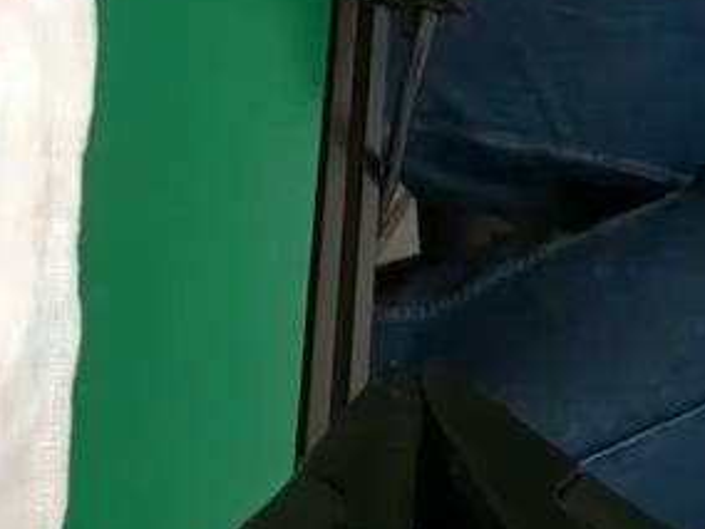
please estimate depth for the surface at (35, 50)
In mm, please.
It's roughly 180 millimetres from the lens.
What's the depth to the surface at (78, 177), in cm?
Depth: 18.1 centimetres.
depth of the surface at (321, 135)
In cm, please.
About 23.8 centimetres from the camera.
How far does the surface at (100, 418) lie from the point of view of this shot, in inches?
About 7.3 inches.
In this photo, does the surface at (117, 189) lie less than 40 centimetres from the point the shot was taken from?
yes
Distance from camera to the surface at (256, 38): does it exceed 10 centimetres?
yes
